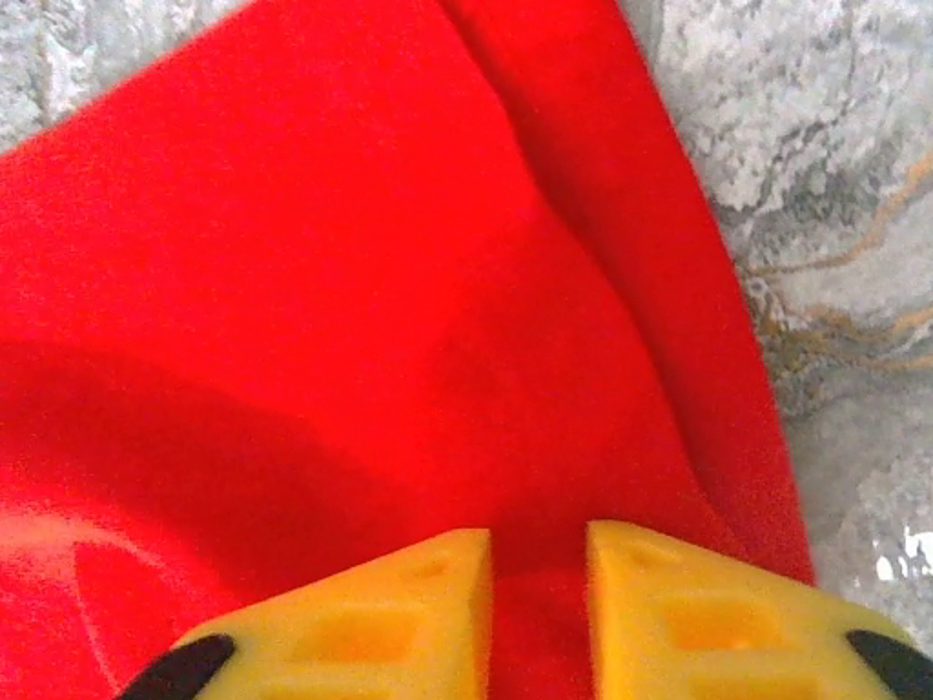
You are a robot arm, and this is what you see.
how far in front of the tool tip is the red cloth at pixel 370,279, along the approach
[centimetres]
1.7 cm
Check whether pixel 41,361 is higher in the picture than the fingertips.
yes
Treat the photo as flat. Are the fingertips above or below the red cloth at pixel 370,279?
below
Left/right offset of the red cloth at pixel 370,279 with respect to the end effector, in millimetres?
23 mm left
